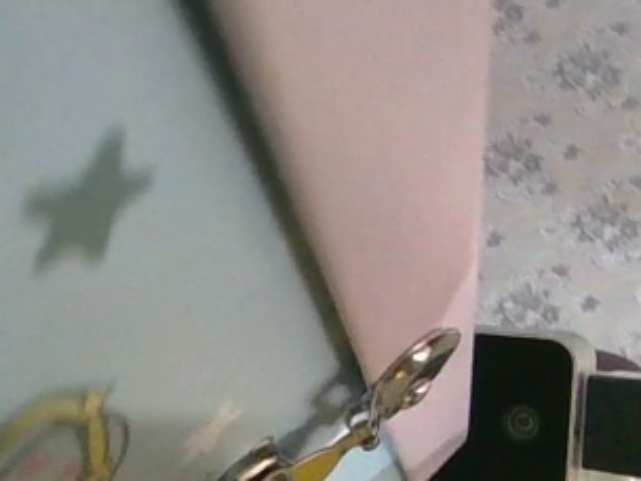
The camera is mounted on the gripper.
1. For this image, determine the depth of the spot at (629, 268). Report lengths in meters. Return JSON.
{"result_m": 0.636}
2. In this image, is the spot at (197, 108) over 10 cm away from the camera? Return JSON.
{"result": false}
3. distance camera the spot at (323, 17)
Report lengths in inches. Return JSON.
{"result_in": 2.6}
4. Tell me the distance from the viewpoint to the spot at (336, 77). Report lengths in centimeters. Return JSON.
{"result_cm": 7.0}
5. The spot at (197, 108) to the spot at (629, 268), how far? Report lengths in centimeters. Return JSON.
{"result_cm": 62.4}
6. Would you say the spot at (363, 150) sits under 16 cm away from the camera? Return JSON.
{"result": true}
